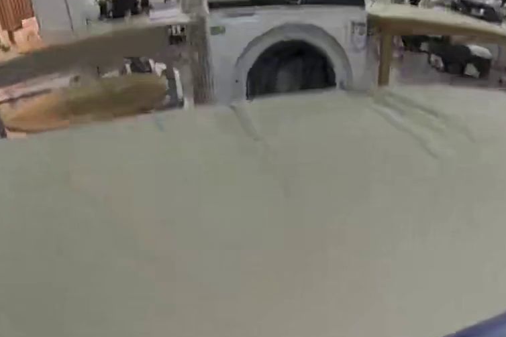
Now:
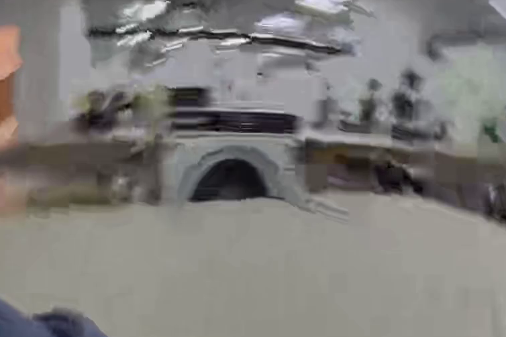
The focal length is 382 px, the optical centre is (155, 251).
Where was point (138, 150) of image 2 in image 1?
[177, 33]
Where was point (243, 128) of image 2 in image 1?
[292, 2]
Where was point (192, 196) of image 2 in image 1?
[248, 85]
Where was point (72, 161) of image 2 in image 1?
[106, 57]
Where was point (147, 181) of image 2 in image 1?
[194, 68]
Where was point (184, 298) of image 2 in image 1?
[267, 273]
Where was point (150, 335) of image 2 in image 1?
out of view
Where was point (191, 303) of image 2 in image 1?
[278, 283]
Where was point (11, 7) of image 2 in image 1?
out of view
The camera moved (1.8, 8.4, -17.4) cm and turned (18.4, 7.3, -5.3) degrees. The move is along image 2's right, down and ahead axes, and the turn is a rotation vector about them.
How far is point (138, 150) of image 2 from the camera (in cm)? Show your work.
In image 1: (177, 33)
Lens distortion: too large to triangulate
Estimated depth ≈ 151.4 cm
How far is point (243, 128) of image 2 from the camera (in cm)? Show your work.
In image 1: (292, 2)
Lens distortion: too large to triangulate
Estimated depth ≈ 144.5 cm
